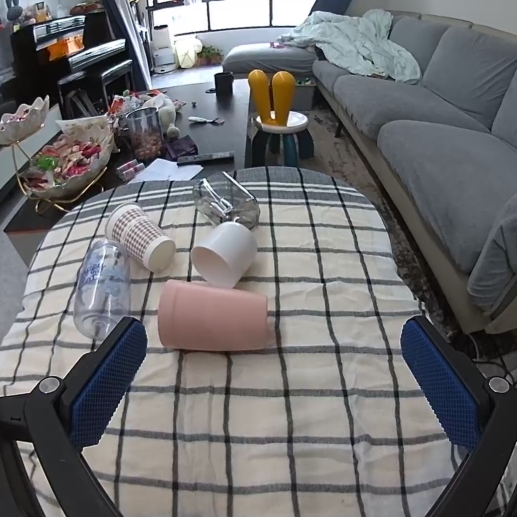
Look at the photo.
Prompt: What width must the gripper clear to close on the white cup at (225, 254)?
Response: 8.5 cm.

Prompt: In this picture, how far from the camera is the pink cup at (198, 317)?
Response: 28.1 cm.

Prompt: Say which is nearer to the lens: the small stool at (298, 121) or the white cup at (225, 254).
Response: The white cup.

